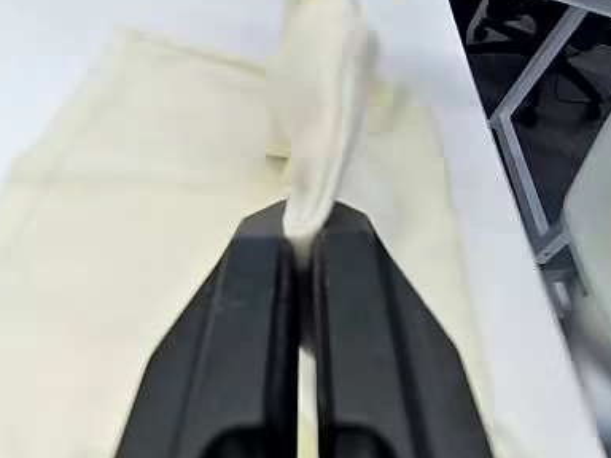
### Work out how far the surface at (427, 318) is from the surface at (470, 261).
Roughly 23.6 cm.

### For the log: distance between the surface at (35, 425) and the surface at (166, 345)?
Roughly 16.0 cm.

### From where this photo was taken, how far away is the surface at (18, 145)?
Roughly 27.1 cm.

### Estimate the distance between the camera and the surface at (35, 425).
Roughly 19.0 cm.

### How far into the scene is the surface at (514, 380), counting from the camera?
Roughly 23.9 cm.

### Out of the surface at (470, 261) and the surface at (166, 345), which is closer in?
The surface at (166, 345).

